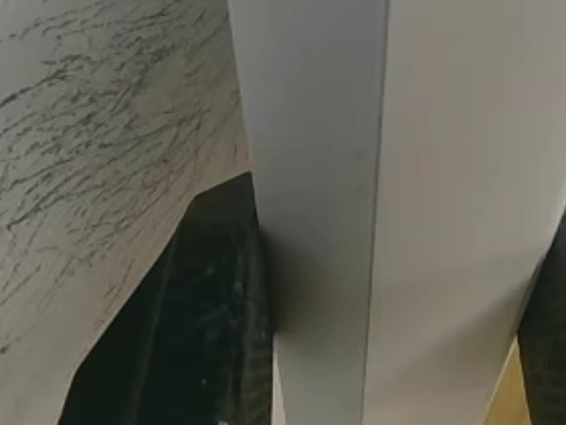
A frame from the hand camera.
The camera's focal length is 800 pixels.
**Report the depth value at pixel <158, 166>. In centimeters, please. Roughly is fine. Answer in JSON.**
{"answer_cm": 12}

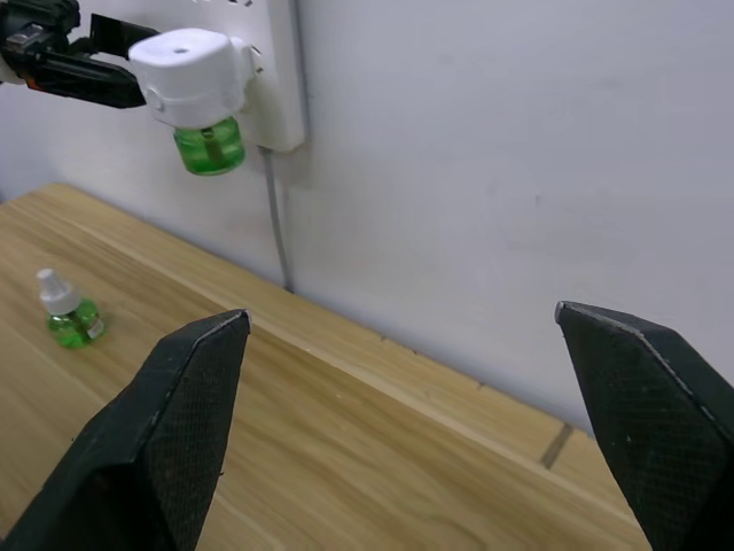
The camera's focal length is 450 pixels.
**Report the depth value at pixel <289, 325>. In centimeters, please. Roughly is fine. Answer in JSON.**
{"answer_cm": 43}

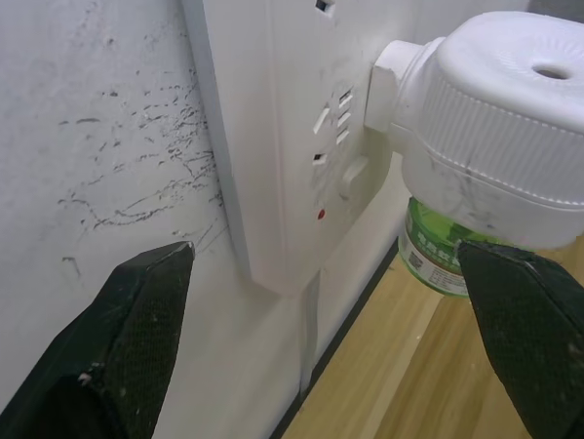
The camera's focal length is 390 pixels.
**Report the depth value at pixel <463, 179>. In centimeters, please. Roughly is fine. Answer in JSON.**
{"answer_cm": 10}

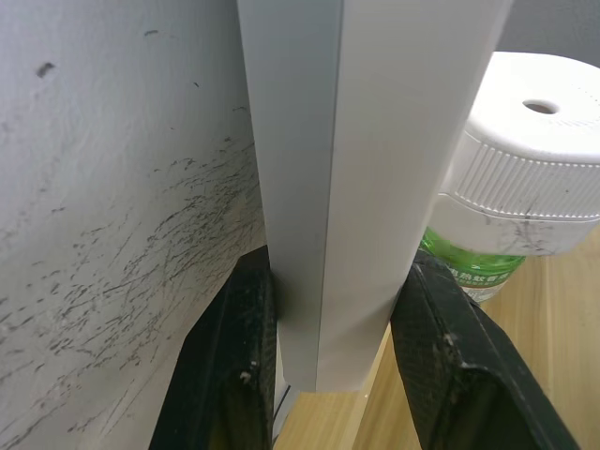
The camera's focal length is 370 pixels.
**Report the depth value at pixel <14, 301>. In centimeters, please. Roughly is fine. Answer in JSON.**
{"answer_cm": 6}

